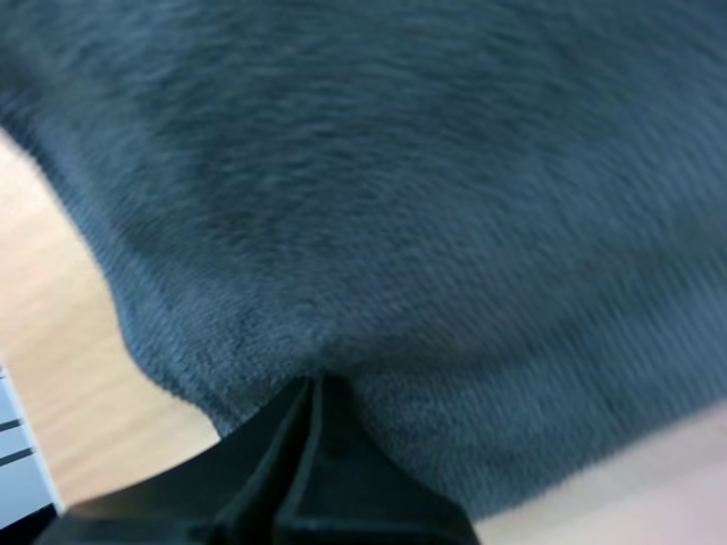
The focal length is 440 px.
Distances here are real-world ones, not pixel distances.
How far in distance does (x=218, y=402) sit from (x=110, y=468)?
4.6 cm

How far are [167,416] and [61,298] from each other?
2.02 inches

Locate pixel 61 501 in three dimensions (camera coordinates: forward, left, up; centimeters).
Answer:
(13.6, 9.6, -7.1)

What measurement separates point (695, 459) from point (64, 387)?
0.175m

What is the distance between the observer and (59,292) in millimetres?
137

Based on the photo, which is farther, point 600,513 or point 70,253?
point 70,253

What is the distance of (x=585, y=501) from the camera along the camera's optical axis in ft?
0.349

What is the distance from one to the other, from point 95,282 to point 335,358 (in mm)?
79

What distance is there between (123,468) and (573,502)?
0.127m

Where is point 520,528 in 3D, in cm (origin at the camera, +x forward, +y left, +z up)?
(10.8, -3.8, -6.2)

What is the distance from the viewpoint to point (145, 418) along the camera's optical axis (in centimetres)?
13.0

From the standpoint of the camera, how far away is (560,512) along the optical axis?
0.352 feet

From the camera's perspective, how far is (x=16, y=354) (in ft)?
0.460

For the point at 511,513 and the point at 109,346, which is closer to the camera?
the point at 511,513

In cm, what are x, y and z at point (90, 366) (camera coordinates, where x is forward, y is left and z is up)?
(13.5, 8.6, -2.8)

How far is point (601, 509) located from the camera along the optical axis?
106 millimetres

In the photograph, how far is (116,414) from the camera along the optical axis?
132mm

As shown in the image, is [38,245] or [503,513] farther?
[38,245]

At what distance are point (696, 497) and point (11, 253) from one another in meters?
0.205

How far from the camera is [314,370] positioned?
0.379 ft

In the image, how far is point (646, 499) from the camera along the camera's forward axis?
104 mm
